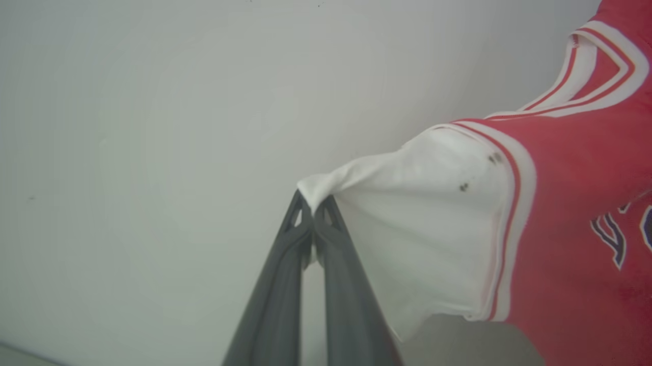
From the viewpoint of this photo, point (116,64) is 278 mm away.
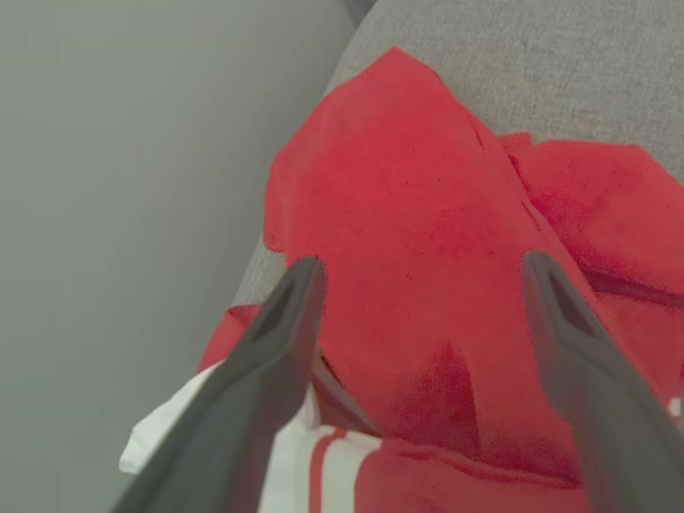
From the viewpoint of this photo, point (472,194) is 151 mm away.
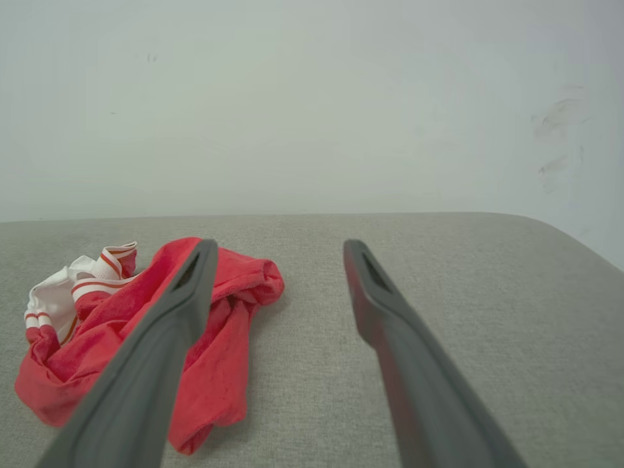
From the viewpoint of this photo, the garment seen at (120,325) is 206 mm away.
